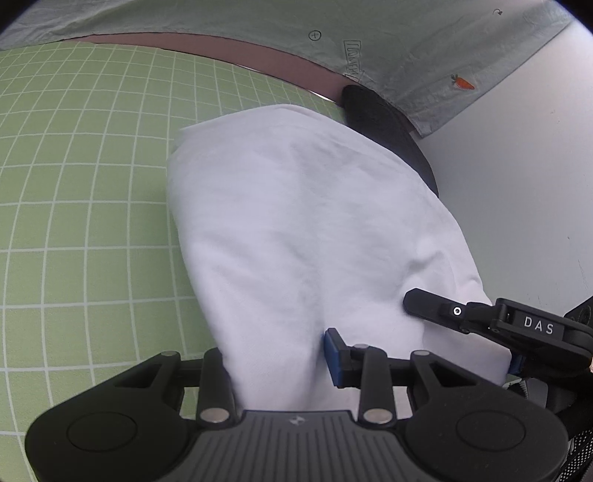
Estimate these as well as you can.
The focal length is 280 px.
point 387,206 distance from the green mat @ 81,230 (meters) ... 0.24
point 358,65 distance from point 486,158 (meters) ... 0.39
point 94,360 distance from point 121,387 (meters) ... 0.12
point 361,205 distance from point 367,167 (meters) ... 0.03
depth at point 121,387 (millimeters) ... 68
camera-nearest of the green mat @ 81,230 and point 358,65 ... green mat @ 81,230
